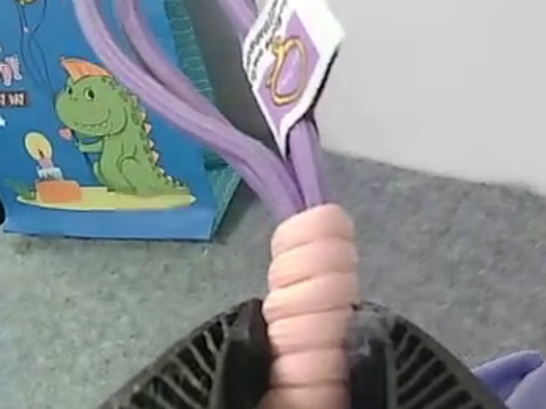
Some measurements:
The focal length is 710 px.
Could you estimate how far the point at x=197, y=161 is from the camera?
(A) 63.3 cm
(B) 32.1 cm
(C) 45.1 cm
C
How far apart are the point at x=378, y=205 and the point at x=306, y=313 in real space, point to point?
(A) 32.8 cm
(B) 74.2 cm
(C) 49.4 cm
A
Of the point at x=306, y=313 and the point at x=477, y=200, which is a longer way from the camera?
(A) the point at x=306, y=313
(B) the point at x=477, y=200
B
